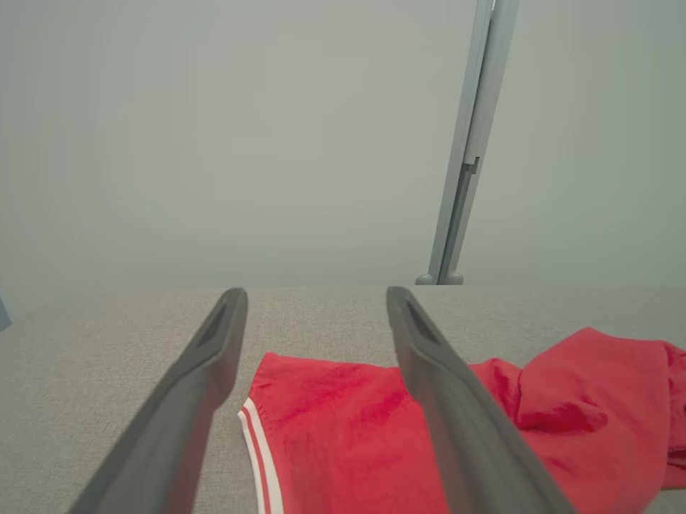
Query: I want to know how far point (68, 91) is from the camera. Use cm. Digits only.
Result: 57.4
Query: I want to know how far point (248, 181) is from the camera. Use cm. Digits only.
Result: 68.8
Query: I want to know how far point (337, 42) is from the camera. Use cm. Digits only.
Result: 61.8
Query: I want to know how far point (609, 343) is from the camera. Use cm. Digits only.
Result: 31.0
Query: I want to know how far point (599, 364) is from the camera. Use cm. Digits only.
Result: 29.3
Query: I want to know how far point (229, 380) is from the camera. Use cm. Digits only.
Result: 8.1
